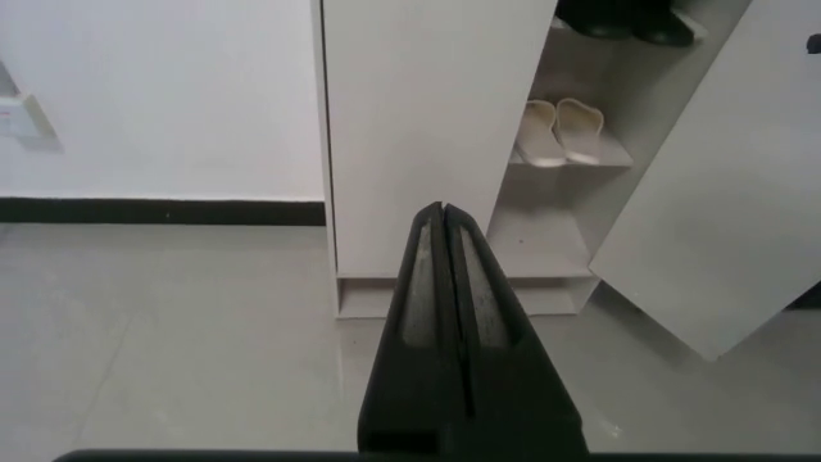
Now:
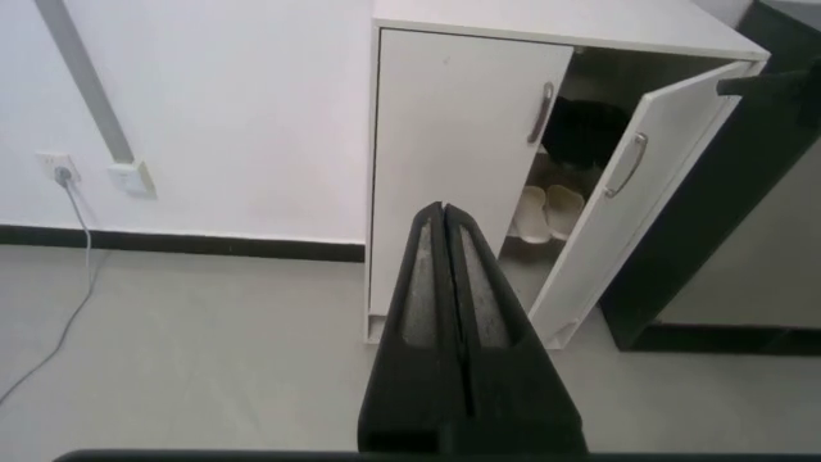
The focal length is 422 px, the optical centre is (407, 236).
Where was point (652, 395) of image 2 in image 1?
[692, 366]
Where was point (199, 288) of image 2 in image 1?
[121, 263]
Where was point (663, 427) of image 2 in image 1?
[711, 404]
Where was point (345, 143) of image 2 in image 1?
[293, 56]
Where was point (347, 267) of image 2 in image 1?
[308, 232]
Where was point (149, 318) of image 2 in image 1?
[50, 303]
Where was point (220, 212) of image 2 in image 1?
[142, 165]
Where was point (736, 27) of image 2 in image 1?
out of view
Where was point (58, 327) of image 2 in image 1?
out of view
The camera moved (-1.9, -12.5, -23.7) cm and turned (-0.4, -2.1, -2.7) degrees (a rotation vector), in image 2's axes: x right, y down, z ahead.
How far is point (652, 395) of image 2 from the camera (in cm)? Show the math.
Match in image 1: (692, 366)
Lens distortion: small
Corrected for the turn = (692, 366) rotated by (0.4, 2.1, 2.7) degrees = (708, 380)
Parallax in x = 708 − 652 = 56 px
Pixels from centre = 708 − 407 = 301 px
Depth = (focal length × move right − pixels from centre × move ahead) / parallax = (422 × (-1.9) − 301 × (-23.7)) / 56 = (-801.8 − (-7133.7)) / 56 = 6331.9 / 56 = 113.1 cm
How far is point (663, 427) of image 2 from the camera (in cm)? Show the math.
Match in image 1: (711, 404)
Lens distortion: small
Corrected for the turn = (711, 404) rotated by (0.4, 2.1, 2.7) degrees = (726, 420)
Parallax in x = 726 − 663 = 63 px
Pixels from centre = 726 − 407 = 319 px
Depth = (focal length × move right − pixels from centre × move ahead) / parallax = (422 × (-1.9) − 319 × (-23.7)) / 63 = (-801.8 − (-7560.3)) / 63 = 6758.5 / 63 = 107.3 cm
